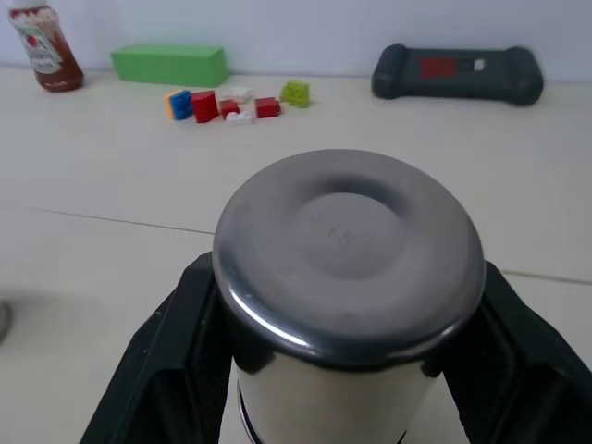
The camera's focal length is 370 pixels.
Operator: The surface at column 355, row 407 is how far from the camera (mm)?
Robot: Relative to the camera, the surface at column 355, row 407 sits at a depth of 64 millimetres.
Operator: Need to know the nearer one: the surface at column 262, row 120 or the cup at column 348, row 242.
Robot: In this photo, of the surface at column 262, row 120 and the cup at column 348, row 242, the one closer to the camera is the cup at column 348, row 242.
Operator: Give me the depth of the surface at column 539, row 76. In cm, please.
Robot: The surface at column 539, row 76 appears at a camera distance of 41.7 centimetres.
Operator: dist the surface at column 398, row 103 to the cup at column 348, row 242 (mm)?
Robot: Taking depth into account, the surface at column 398, row 103 and the cup at column 348, row 242 are 452 millimetres apart.
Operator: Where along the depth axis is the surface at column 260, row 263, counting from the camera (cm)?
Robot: The camera is separated from the surface at column 260, row 263 by 6.1 centimetres.
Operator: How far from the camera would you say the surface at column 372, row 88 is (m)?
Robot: The surface at column 372, row 88 is at a depth of 0.475 metres.
